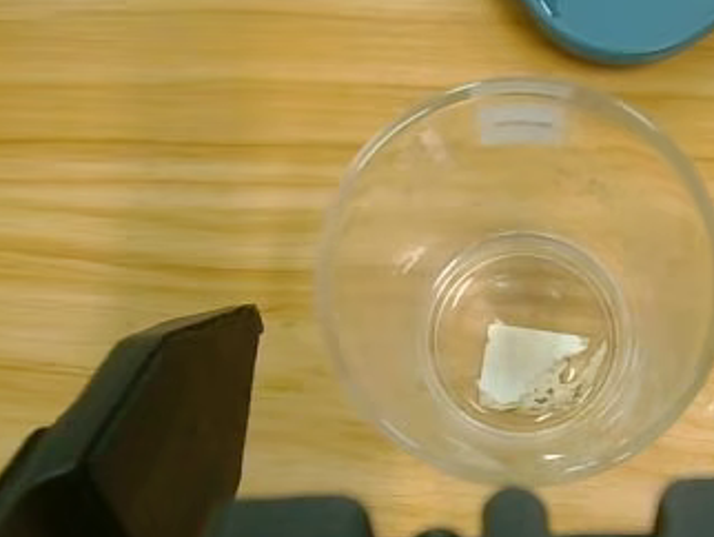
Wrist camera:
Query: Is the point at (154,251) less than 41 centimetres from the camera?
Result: yes
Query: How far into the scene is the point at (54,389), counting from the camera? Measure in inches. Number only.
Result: 8.7
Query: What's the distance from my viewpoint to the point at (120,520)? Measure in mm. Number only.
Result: 82
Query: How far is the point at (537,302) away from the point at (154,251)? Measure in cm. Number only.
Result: 12.0
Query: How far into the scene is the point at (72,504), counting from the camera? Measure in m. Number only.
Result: 0.079
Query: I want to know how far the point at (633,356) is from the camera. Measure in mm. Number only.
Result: 178
